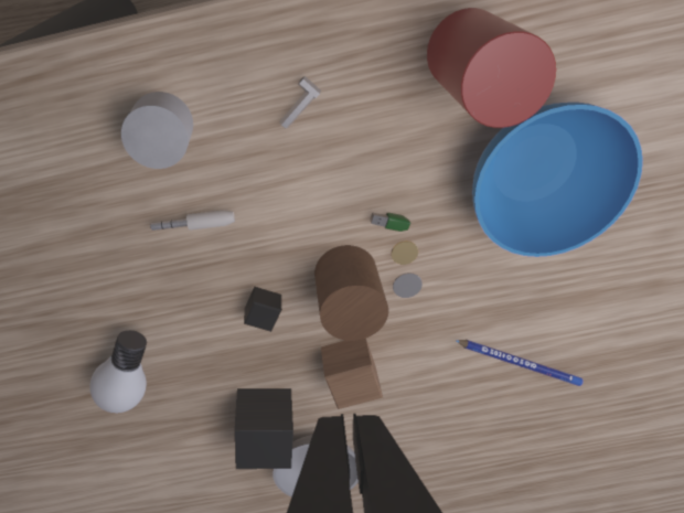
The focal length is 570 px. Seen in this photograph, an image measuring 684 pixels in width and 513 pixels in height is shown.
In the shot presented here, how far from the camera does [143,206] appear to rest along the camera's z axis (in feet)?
1.422

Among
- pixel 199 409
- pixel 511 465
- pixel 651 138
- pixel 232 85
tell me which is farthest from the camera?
pixel 511 465

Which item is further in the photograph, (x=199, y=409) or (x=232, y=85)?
(x=199, y=409)

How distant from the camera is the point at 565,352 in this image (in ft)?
1.849

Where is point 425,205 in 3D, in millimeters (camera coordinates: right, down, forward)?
(66, -40, 461)

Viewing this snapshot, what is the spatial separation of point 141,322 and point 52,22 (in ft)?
1.442

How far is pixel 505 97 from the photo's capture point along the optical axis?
33.5 cm

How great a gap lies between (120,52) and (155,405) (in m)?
0.333

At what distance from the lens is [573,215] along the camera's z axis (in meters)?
0.456

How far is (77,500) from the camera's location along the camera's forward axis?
60.8 centimetres

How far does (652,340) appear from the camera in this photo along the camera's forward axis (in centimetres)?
56.7

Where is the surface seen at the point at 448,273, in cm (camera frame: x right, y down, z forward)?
(9.1, 1.4, 49.9)

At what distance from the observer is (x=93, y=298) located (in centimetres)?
47.2

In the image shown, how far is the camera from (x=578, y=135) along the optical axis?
43.6 cm

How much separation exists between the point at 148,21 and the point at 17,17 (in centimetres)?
77.5

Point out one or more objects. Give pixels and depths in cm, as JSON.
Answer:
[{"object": "plug", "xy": [198, 221], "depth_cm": 43.2}, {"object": "bowl", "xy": [556, 179], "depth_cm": 45.8}, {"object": "hex key", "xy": [301, 103], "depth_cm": 39.9}, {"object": "cylinder", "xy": [491, 66], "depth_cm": 32.4}, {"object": "coin", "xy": [404, 253], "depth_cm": 48.1}]

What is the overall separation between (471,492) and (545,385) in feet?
0.566

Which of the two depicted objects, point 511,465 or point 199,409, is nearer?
point 199,409
